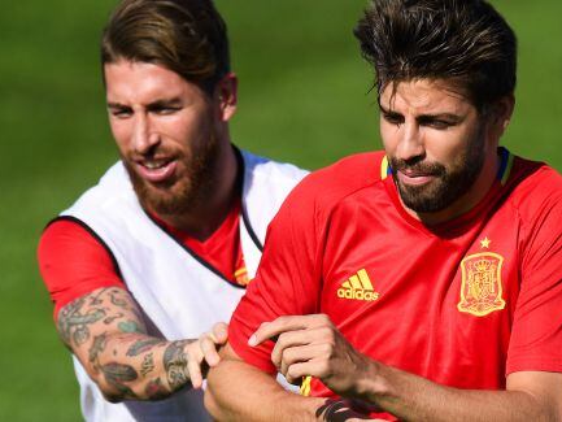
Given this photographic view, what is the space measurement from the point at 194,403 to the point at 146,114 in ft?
4.70

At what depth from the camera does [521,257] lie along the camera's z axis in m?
12.0

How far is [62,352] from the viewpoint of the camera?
31386mm

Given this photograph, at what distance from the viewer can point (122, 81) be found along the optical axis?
15269mm

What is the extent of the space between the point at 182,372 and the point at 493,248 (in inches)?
79.0

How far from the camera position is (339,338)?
36.3 feet

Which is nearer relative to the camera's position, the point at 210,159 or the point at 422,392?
the point at 422,392

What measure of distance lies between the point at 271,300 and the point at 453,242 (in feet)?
2.43

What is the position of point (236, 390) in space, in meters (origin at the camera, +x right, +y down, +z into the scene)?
(-0.17, 0.69, 12.14)

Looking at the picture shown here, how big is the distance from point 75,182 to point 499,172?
26565mm

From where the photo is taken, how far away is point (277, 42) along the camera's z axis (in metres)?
47.7

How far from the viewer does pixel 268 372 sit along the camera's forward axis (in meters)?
12.3

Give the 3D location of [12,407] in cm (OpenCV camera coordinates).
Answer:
(-246, 180, 2893)

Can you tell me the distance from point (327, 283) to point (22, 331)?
792 inches

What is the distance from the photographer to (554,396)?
11.6 meters

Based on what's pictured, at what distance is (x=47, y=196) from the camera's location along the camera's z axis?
3801cm

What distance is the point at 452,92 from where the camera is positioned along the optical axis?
11591mm

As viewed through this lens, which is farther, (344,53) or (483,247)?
(344,53)

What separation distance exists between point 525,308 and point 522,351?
8.2 inches

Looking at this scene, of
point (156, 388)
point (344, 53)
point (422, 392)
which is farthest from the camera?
point (344, 53)

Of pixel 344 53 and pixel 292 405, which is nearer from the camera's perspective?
pixel 292 405

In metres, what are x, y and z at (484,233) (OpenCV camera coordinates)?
(0.78, 0.08, 12.14)

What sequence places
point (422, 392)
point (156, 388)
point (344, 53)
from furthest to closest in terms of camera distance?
point (344, 53), point (156, 388), point (422, 392)
